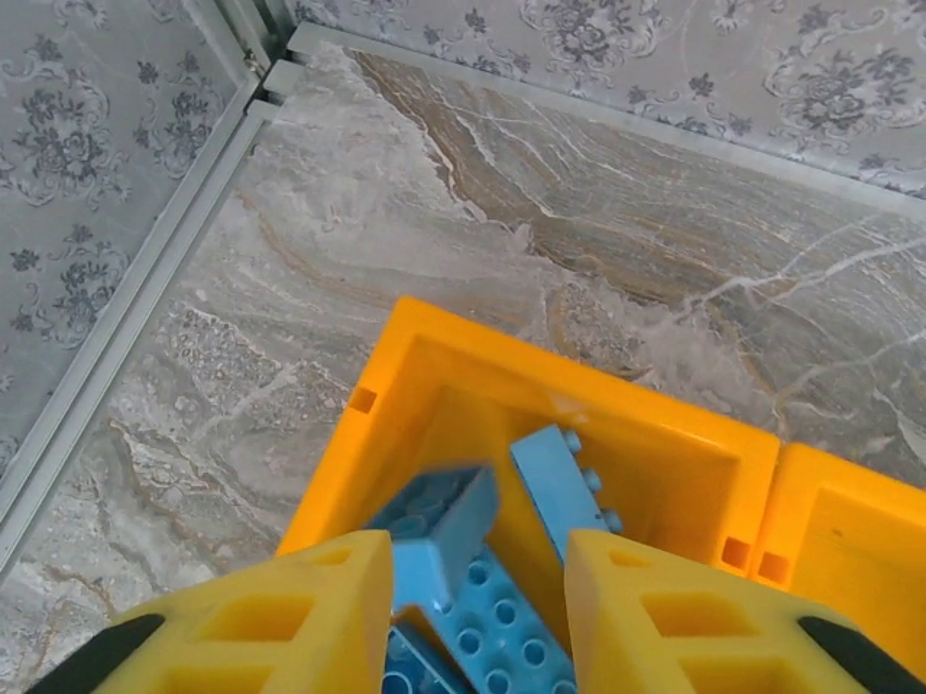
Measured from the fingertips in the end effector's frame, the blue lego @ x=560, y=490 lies 29 millimetres to the right, 59 millimetres down and 90 millimetres forward.
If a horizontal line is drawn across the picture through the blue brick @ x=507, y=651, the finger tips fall above it.
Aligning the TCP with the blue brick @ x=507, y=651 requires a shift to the right.
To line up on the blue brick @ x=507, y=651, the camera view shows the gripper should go down.
